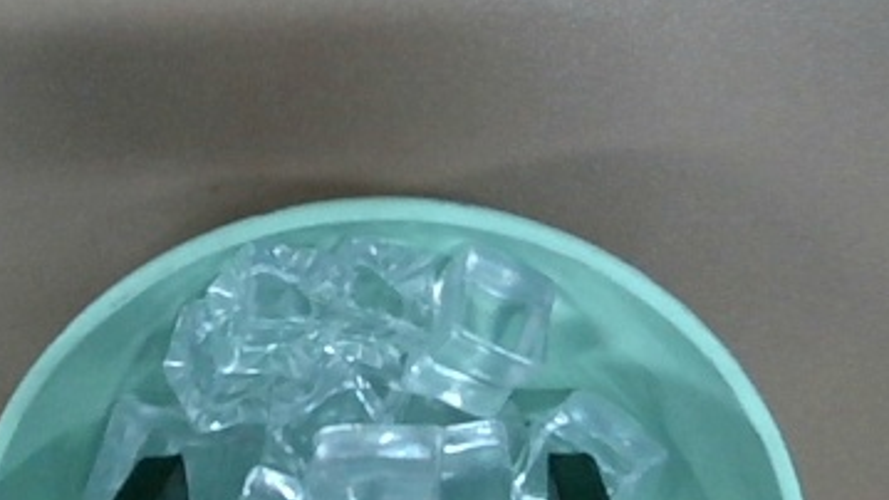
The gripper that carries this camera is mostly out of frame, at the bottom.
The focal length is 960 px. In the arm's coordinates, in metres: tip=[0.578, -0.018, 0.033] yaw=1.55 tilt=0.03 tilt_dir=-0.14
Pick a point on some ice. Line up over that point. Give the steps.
Ice: pixel (481, 355)
Going straight down, the gripper lands at: (371, 453)
Offset right in the picture ≈ 0.021 m
Offset up in the picture ≈ 0.018 m
Picture right, in the arm's axes = (cos(yaw), sin(yaw)) = (cos(1.55), sin(1.55)) = (0.021, 1.000)
Picture up, in the arm's axes = (-sin(yaw), cos(yaw)) = (-1.000, 0.021)
Move = offset right * picture right + offset up * picture up = 0.021 * (0.021, 1.000) + 0.018 * (-1.000, 0.021) = (-0.018, 0.021) m
New position = tip + move = (0.578, -0.018) + (-0.018, 0.021) = (0.560, 0.003) m
Length of the move = sqrt((-0.018)^2 + 0.021^2) = 0.028 m
Lined up before the move (within 0.02 m)? 0.028 >= 0.02, so no
